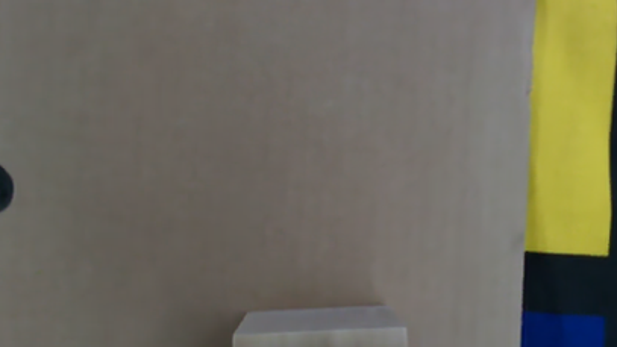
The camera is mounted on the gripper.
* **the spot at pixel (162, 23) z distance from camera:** 29.8 cm
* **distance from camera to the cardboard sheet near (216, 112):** 29.6 cm
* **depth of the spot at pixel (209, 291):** 29.1 cm
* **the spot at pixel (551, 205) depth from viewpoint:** 30.3 cm
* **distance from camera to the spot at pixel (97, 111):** 29.5 cm
